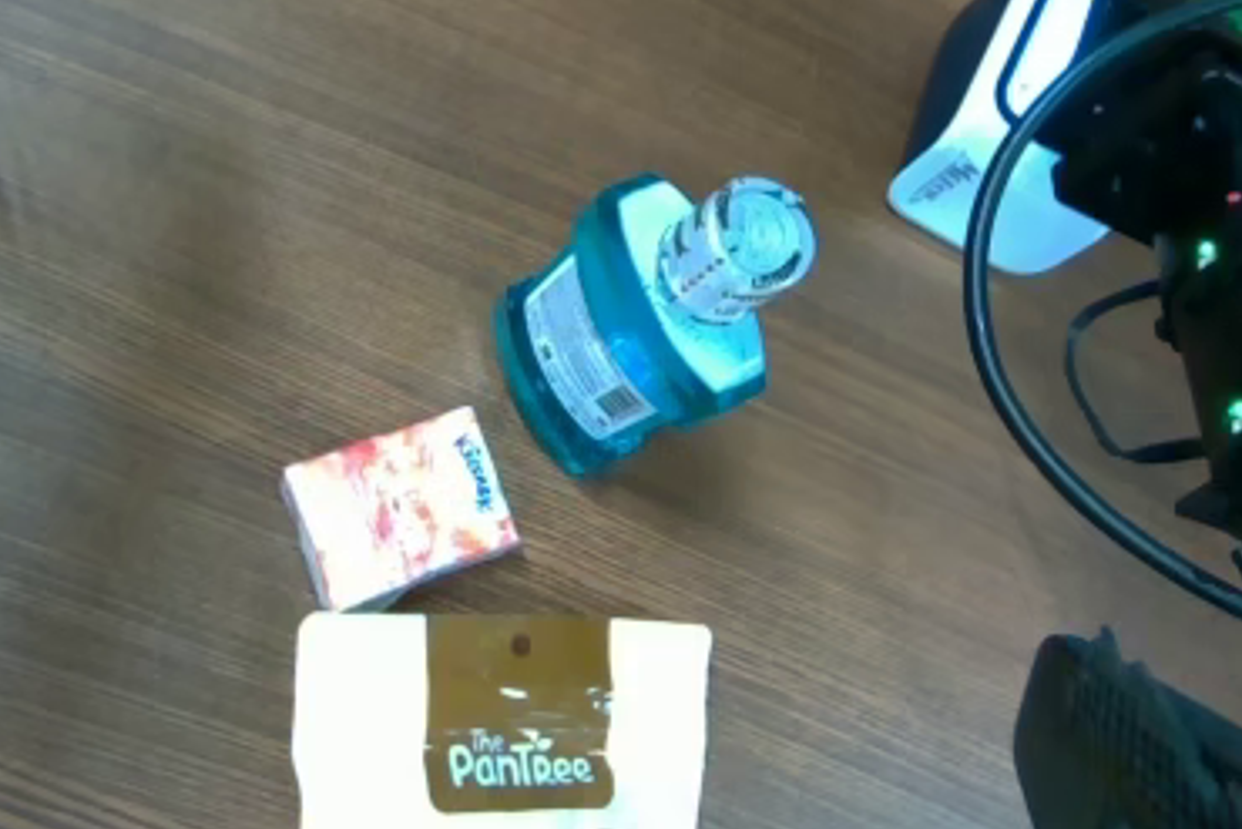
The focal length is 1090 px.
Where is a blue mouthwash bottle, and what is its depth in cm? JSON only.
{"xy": [629, 327], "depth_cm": 32.0}
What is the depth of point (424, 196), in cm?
45.1
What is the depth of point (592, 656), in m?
0.388
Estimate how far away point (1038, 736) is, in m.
0.092
